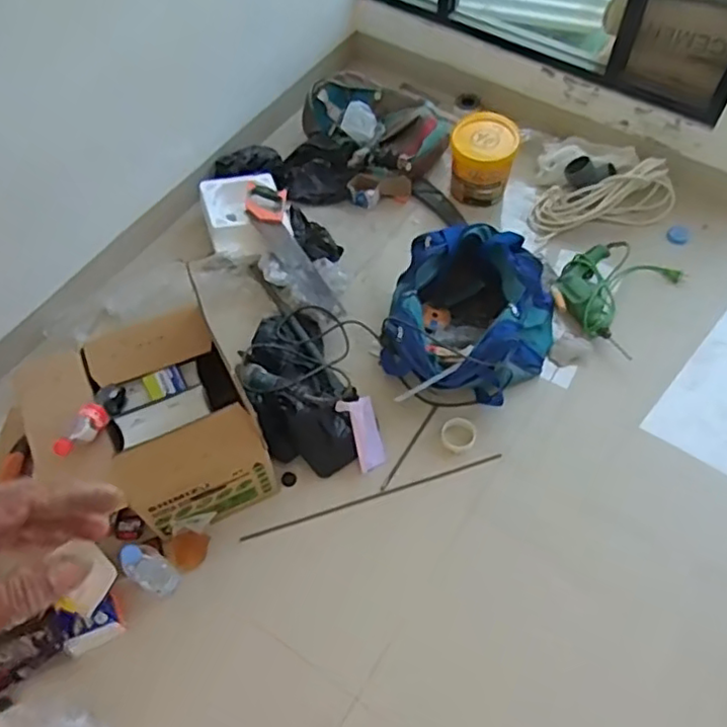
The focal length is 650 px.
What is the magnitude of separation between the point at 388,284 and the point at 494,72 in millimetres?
756

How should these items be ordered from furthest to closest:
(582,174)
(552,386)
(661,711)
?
(582,174) → (552,386) → (661,711)

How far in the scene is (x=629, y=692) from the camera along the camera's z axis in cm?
129.8

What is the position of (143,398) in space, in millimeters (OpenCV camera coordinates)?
(-451, 72, 1332)

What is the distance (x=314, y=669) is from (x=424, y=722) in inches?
9.45

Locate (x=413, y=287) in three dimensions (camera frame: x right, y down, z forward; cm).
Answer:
(11.9, -18.1, 154.3)

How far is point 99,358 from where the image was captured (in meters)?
1.369

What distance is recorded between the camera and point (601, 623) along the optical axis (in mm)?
1405

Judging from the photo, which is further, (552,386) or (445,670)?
(552,386)

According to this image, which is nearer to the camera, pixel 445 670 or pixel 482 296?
pixel 445 670

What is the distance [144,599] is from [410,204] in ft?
4.040

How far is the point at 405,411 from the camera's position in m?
1.524

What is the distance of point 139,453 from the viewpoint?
116.0 cm

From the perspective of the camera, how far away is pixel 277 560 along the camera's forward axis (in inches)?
54.92

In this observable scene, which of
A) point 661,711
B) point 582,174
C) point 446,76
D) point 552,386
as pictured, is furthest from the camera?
point 446,76

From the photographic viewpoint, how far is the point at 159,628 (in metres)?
1.331

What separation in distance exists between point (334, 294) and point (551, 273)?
573 mm

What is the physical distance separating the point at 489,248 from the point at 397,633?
2.856 ft

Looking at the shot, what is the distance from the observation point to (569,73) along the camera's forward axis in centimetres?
184.1

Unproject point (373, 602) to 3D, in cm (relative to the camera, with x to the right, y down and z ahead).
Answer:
(2.0, 49.2, 133.7)

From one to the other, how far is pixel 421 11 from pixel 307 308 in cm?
106.0

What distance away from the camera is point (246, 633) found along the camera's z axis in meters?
1.343

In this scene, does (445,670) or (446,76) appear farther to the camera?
(446,76)
